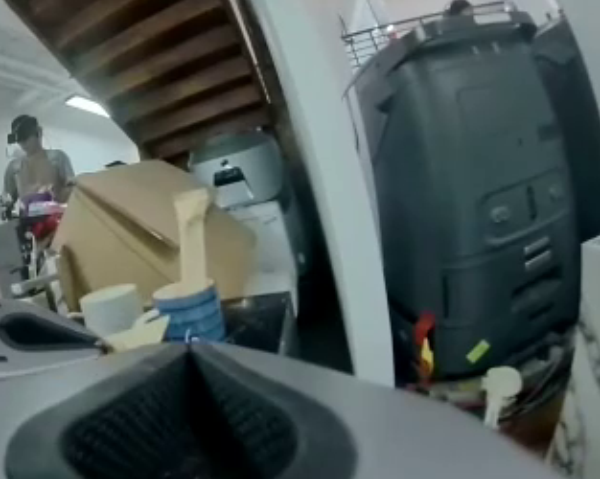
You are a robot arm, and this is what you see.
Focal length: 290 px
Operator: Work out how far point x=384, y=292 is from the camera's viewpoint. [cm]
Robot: Roughly 74.4 centimetres.
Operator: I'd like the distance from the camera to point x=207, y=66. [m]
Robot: About 1.856 metres from the camera.
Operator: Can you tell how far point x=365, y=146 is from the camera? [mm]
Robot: 994 millimetres from the camera.
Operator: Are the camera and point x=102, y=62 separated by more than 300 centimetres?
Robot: no
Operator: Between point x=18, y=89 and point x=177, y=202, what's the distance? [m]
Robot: About 3.217 metres.
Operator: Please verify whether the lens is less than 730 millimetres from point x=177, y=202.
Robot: yes
